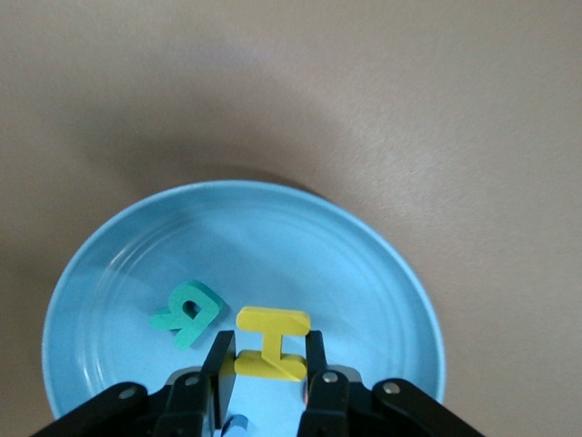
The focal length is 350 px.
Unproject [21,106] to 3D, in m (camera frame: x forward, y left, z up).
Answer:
(0.172, 0.134, 0.056)

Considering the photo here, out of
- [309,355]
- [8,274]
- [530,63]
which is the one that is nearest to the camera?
[309,355]

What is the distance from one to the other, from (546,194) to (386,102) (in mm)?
91

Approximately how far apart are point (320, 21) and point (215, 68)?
0.05m

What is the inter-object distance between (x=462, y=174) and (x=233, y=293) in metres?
0.13

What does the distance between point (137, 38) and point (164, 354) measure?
0.16 m

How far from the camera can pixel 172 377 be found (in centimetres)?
16.3

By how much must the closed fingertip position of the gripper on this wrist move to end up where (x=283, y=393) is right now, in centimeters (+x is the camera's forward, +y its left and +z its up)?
(3.1, -0.5, -3.7)

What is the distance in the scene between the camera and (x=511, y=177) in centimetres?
17.0

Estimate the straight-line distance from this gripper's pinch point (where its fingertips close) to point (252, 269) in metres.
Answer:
0.04

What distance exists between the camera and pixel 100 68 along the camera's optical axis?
16.8 centimetres

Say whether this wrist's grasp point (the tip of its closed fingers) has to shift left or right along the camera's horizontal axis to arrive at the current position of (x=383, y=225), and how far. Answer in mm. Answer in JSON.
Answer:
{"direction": "right", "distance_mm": 56}

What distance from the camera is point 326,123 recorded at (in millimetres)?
169

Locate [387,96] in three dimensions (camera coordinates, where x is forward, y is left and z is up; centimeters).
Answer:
(16.5, -4.5, 5.8)

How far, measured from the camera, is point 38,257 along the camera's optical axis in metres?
0.19

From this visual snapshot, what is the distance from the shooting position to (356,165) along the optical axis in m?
0.17

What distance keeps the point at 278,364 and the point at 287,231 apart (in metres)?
0.06

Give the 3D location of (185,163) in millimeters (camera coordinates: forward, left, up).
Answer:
(175, 53, 28)

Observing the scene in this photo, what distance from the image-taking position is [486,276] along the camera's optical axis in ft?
0.59

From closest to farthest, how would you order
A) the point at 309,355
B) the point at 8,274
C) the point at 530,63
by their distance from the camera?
the point at 309,355 → the point at 530,63 → the point at 8,274

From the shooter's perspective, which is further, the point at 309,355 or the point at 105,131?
the point at 105,131

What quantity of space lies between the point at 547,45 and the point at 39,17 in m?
0.23

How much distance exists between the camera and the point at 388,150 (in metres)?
0.17

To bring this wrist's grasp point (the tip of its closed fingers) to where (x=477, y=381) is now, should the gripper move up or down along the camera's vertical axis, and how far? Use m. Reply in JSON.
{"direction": "down", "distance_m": 0.029}

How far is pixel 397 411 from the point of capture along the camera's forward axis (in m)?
0.10

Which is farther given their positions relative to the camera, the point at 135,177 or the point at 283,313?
the point at 135,177
